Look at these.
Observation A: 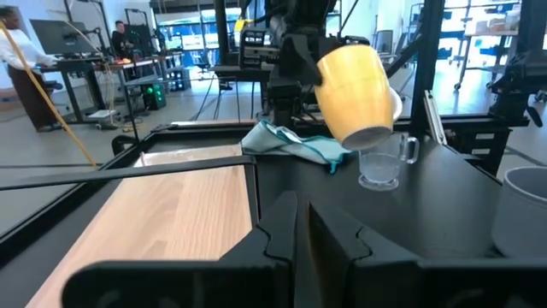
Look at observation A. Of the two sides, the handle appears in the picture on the right.
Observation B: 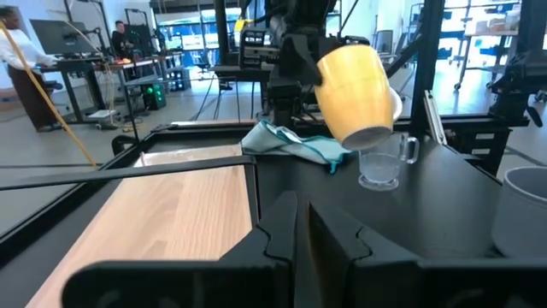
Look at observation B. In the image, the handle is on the right.
